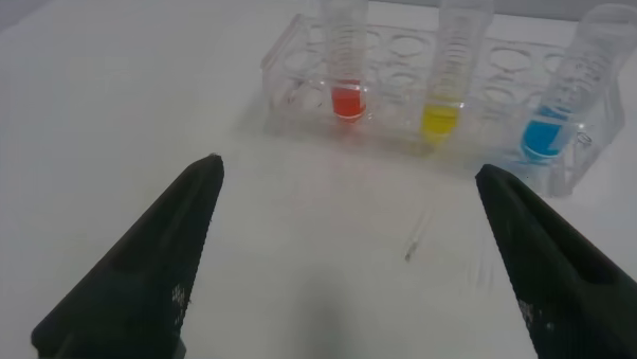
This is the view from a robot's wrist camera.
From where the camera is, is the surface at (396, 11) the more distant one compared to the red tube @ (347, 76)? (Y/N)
Y
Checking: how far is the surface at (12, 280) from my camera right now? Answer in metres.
Approximately 0.255 m.
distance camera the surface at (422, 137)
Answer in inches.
About 11.0 in.
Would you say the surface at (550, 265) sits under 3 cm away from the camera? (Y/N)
N
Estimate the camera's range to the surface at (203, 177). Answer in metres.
0.106 m from the camera.
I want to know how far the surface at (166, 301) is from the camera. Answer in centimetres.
It's 8.0 cm away.
